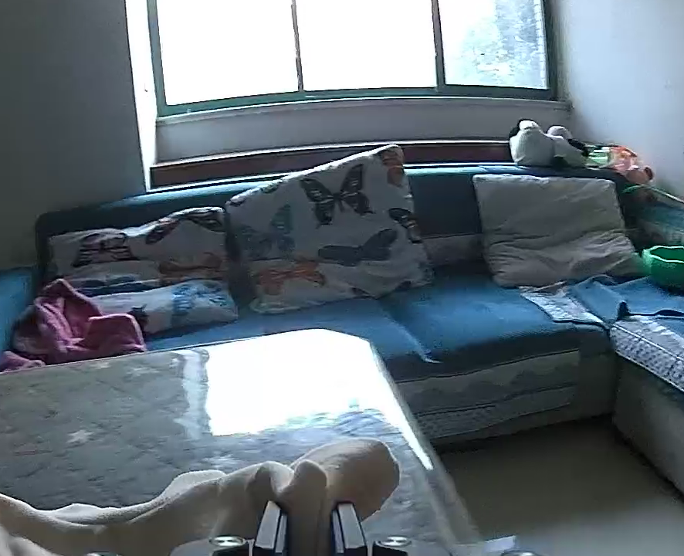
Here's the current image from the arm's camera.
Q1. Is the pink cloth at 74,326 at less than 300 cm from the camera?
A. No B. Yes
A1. B

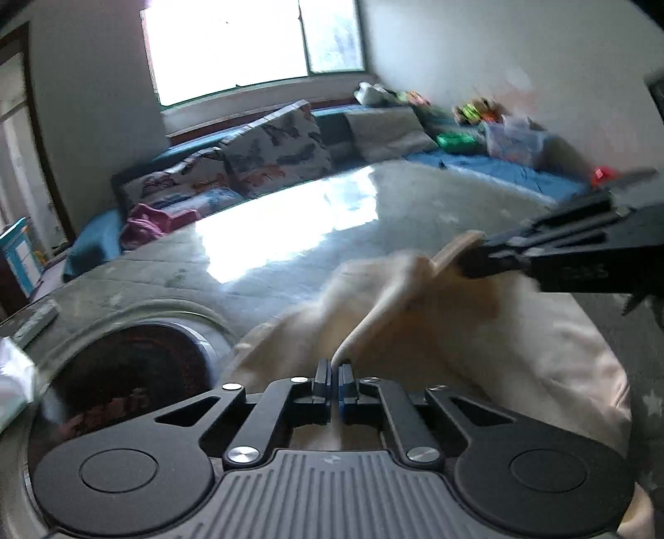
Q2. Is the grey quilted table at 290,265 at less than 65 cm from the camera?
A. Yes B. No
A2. A

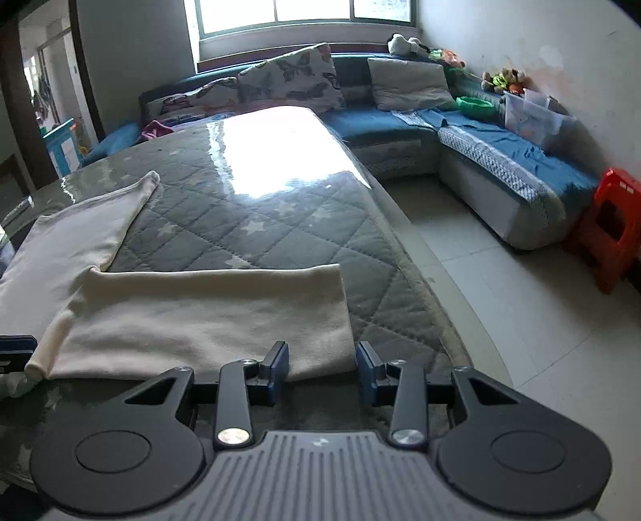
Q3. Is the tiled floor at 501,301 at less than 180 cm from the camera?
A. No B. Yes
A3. B

